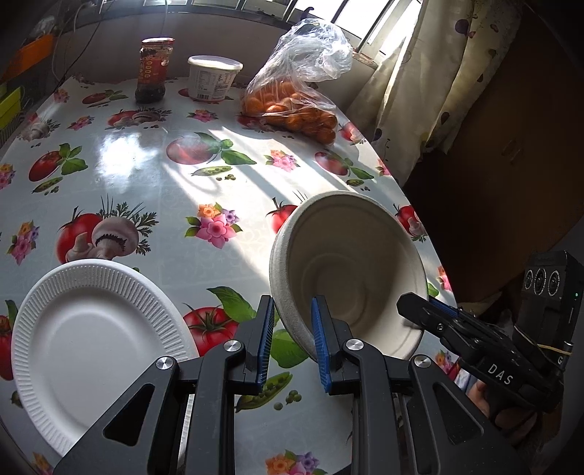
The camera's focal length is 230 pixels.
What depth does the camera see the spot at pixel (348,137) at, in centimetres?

47.1 centimetres

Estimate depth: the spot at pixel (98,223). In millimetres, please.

168 millimetres

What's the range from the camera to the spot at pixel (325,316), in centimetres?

10.1 centimetres

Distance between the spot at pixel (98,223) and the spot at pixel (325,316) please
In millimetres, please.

231 millimetres

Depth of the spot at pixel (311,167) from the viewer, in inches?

14.1 inches

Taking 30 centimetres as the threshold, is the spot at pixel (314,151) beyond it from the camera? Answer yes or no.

yes

